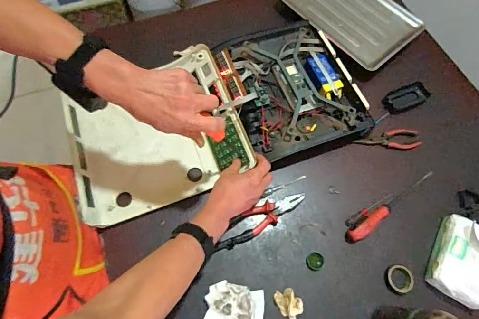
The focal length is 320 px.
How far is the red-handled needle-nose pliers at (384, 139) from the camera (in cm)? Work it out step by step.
Edge pixels: (363, 137), (420, 145)
Physical span across the view ≈ 13.1 cm
Apparent span = √((420 - 363)² + (145 - 137)²) = 58 px
Depth = focal length × physical span / apparent span = 320 × 13.1 / 58 = 72.3 cm
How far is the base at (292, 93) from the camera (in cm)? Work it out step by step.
Edge pixels: (272, 30), (319, 149)
Physical span across the view ≈ 29.4 cm
Apparent span = √((319 - 272)² + (149 - 30)²) = 128 px
Depth = focal length × physical span / apparent span = 320 × 29.4 / 128 = 73.5 cm
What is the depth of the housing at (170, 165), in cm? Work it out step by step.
Edge pixels: (73, 170), (251, 99)
Physical span across the view ≈ 41.3 cm
Apparent span = √((251 - 73)² + (170 - 99)²) = 192 px
Depth = focal length × physical span / apparent span = 320 × 41.3 / 192 = 68.8 cm
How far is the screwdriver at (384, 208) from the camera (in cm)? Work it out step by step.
Edge pixels: (353, 243), (428, 172)
Physical span across the view ≈ 21.3 cm
Apparent span = √((428 - 353)² + (243 - 172)²) = 103 px
Depth = focal length × physical span / apparent span = 320 × 21.3 / 103 = 66.2 cm
